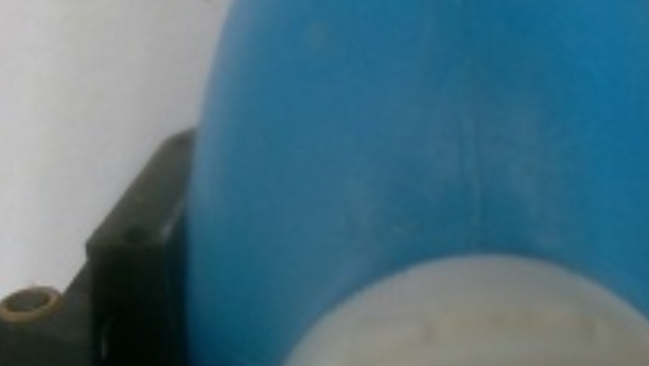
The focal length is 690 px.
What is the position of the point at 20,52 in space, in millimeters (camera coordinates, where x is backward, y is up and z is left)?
(-232, 44, 101)

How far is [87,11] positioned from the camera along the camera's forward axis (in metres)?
0.23

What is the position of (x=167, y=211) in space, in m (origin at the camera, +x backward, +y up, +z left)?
(-0.085, -0.003, 0.019)

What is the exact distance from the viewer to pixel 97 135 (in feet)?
0.78

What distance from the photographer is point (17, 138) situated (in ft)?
0.79

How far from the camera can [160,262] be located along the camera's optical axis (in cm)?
7.9

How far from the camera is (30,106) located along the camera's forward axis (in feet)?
0.78

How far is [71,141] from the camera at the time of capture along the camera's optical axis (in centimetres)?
23.8

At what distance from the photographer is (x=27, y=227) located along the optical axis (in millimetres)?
248

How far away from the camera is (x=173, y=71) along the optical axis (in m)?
0.23

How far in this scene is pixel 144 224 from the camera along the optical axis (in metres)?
0.08
